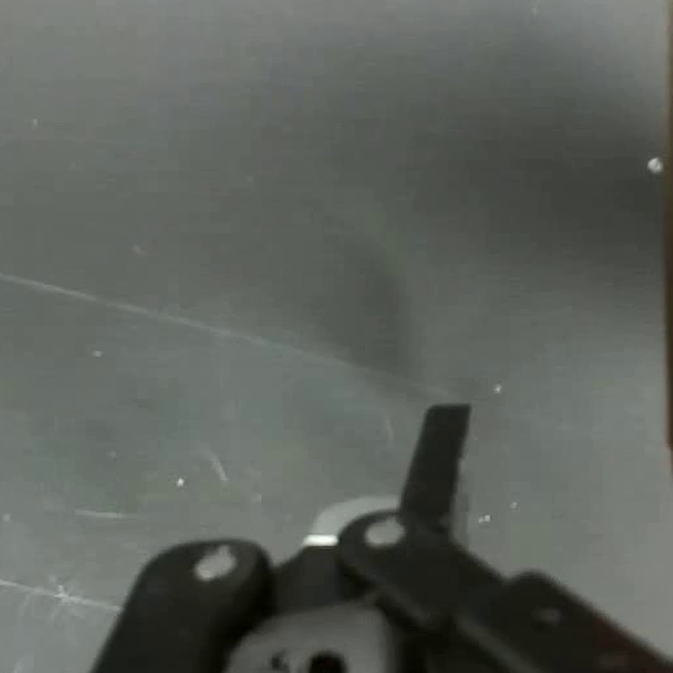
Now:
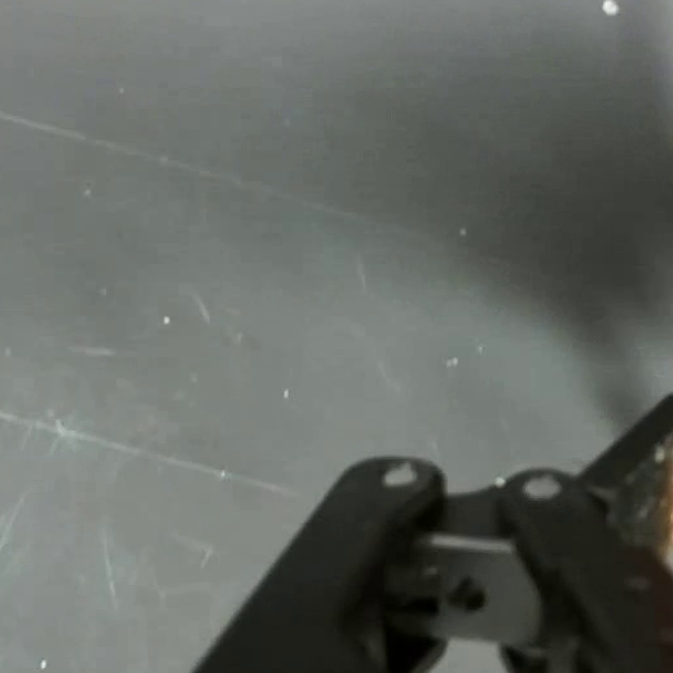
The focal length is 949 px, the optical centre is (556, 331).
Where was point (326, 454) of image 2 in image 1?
hidden
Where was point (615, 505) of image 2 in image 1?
on the gripper
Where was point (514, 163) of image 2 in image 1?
[552, 319]
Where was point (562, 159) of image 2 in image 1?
[603, 314]
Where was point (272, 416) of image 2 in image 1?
hidden
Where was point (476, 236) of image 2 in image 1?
[512, 392]
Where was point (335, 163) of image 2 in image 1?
[363, 321]
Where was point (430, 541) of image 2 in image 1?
on the gripper
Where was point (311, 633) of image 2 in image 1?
on the gripper
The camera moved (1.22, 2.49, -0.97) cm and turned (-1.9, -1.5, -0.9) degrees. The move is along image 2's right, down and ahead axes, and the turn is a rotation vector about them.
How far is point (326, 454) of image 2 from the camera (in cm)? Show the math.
In image 1: hidden, so can't triangulate
Depth ≈ 21.4 cm
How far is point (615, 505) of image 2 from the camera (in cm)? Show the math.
In image 1: it moves with the camera, so can't triangulate
Depth ≈ 12.7 cm
